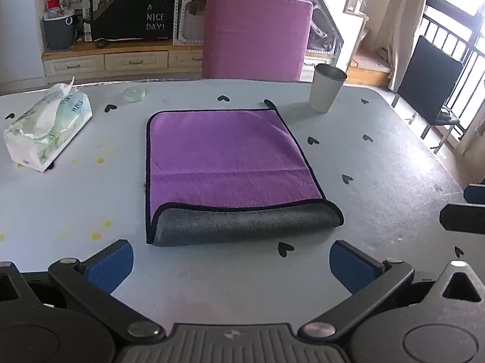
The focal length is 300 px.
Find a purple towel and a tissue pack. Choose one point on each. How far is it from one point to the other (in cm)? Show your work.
Purple towel: at (228, 158), depth ≈ 53.7 cm
Tissue pack: at (46, 126), depth ≈ 44.4 cm
Offset across the image ≈ 32.2 cm
Depth offset = 53.7 − 44.4 = 9.3 cm
Distance = √(offset across the image² + depth offset²) = √(32.2² + 9.3²) = 33.5 cm
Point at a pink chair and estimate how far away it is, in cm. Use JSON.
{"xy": [255, 34], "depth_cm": 187.8}
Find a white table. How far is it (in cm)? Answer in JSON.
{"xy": [12, 201], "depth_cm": 39.8}
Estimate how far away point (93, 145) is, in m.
0.517
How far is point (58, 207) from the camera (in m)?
0.410
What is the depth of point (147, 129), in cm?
56.5
